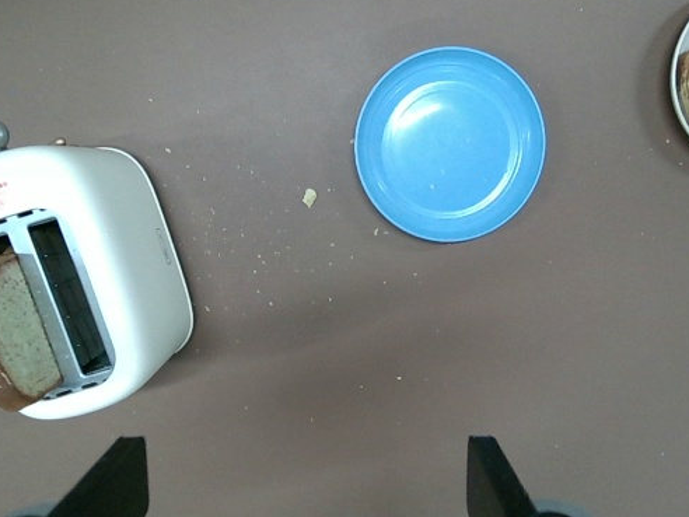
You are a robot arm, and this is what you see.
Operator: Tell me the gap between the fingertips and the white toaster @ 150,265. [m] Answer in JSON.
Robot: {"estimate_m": 0.375}
